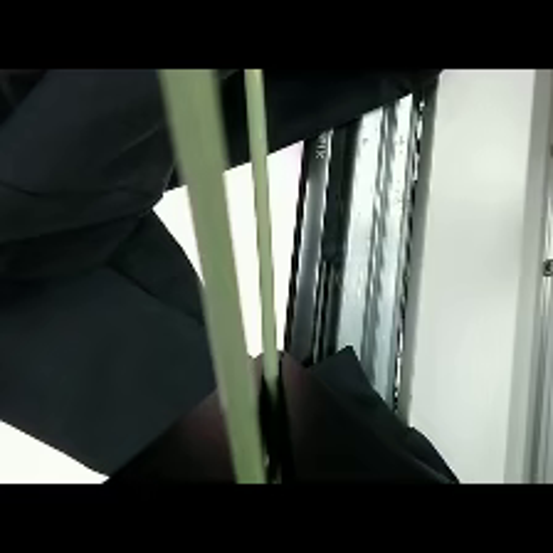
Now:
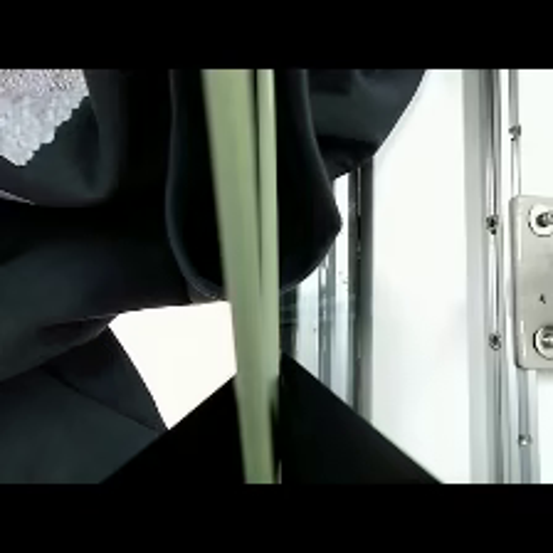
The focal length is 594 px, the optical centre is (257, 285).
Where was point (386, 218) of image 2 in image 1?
[446, 139]
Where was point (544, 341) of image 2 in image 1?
out of view
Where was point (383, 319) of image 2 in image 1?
[435, 239]
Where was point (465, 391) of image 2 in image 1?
[512, 314]
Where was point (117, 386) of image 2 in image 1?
[179, 282]
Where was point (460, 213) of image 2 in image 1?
[523, 138]
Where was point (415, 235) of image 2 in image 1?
[475, 158]
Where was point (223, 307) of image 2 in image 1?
[280, 216]
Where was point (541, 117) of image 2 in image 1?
out of view
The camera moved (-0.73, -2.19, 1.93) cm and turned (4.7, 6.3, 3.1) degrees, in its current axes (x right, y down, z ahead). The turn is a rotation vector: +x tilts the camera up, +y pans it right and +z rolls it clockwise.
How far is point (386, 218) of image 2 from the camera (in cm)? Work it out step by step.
Match in image 1: (446, 139)
Lens distortion: small
Without the rotation = (446, 139) rotated by (-4.7, -6.3, -3.1) degrees = (367, 185)
Parallax in y = 185 - 218 = -33 px
Pixels from centre = 185 - 285 = -100 px
Depth = (focal length * move down - pixels from centre * move ahead) / parallax = (594 * (-2.19) - (-100) * 1.93) / (-33) = (-1300.86 - (-193)) / (-33) = -1107.86 / (-33) = 33.6 cm
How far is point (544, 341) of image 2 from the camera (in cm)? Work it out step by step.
Match in image 1: out of view, so can't triangulate
Estimated depth ~ 33.5 cm
